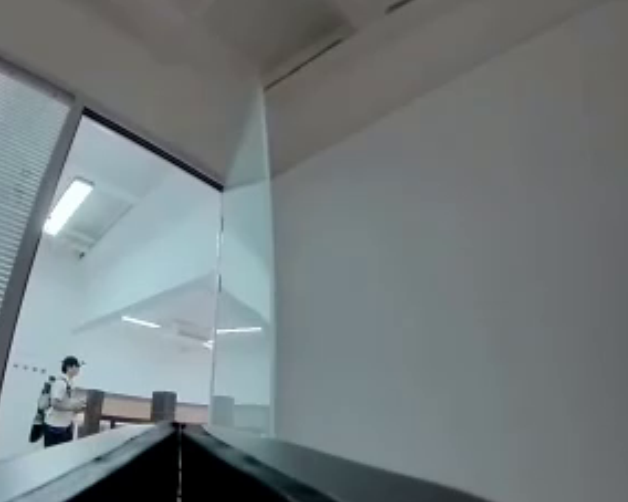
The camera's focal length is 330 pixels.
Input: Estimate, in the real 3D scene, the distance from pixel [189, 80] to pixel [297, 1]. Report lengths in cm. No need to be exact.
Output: 107 centimeters.
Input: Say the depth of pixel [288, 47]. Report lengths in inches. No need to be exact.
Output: 98 inches.
